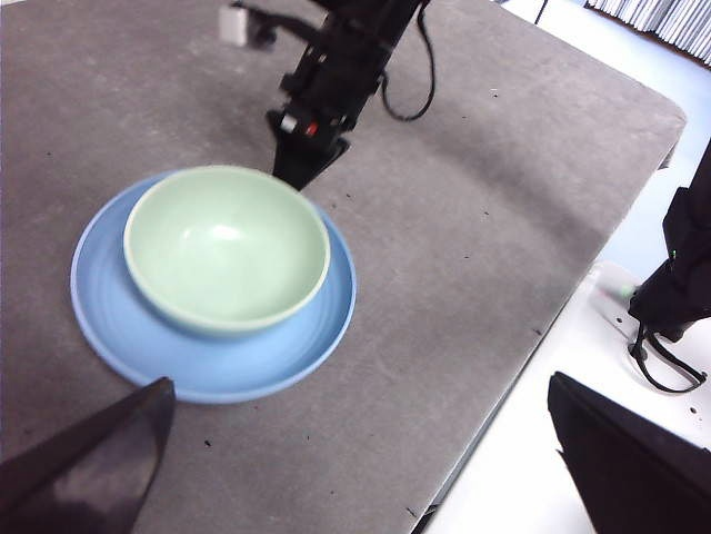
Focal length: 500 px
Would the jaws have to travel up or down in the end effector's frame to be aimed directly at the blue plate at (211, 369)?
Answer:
down
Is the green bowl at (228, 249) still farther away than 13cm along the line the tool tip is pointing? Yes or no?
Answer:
yes
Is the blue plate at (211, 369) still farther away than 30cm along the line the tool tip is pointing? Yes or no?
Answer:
no
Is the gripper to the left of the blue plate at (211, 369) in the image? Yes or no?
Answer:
no
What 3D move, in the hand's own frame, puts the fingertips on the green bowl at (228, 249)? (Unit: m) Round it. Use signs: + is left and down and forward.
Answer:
0.12, 0.07, 0.31
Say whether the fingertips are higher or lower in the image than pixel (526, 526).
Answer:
higher
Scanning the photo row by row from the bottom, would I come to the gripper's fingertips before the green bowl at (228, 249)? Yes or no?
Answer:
yes
